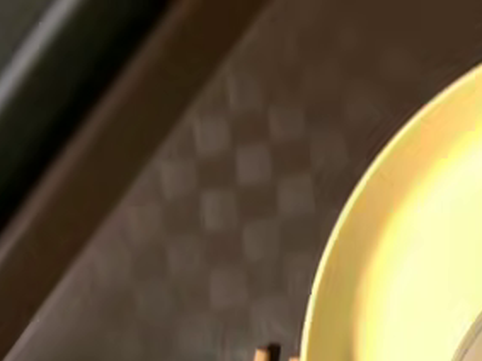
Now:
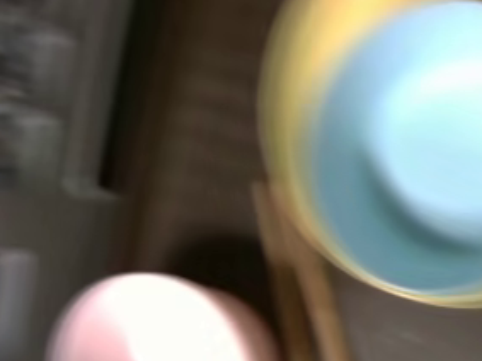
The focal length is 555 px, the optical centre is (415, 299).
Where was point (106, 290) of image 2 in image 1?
out of view
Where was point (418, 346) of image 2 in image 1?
out of view
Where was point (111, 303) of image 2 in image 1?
out of view
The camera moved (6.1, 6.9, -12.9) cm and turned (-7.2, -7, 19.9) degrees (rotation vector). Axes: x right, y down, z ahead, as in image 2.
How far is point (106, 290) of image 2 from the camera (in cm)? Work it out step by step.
In image 1: out of view, so can't triangulate
Depth ≈ 27.7 cm
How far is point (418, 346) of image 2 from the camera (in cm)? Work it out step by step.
In image 1: out of view, so can't triangulate
Depth ≈ 28.7 cm
